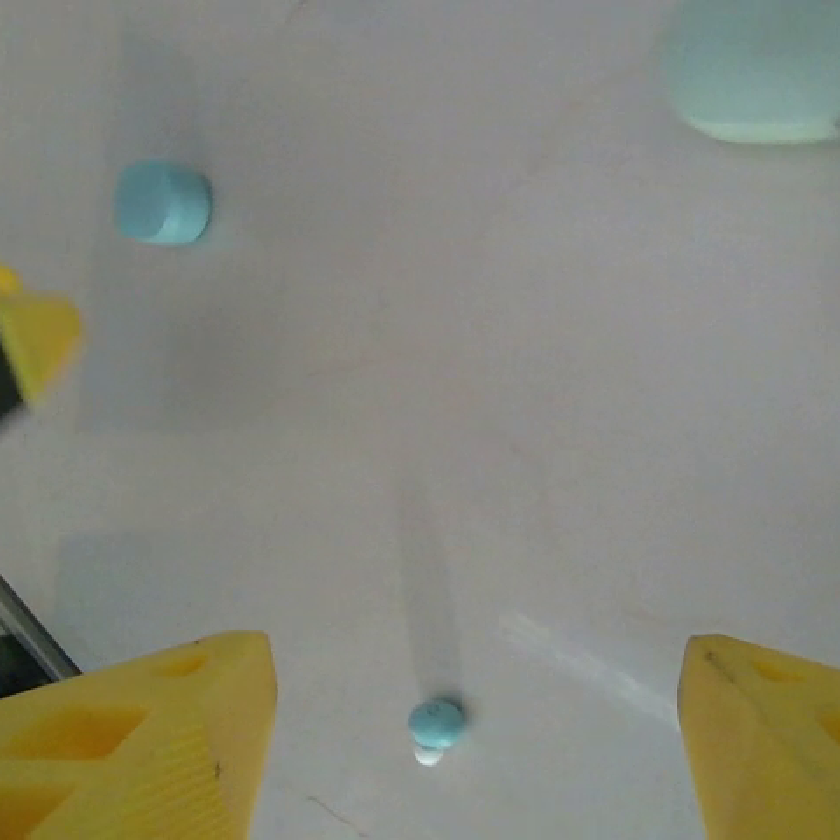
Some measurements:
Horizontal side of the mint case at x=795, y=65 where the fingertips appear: left
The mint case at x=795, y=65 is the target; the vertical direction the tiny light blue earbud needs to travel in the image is up.
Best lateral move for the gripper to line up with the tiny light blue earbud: left.
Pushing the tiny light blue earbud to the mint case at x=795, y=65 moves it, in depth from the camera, closer
